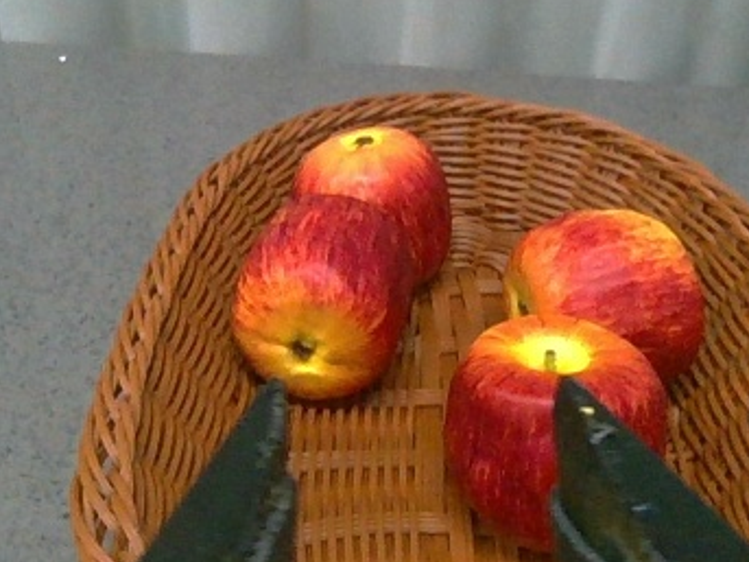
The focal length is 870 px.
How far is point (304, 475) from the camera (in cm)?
30.5
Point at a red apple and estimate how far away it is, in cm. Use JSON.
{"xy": [383, 165], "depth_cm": 35.9}
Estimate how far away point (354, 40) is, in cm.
66.8
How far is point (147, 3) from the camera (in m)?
0.68
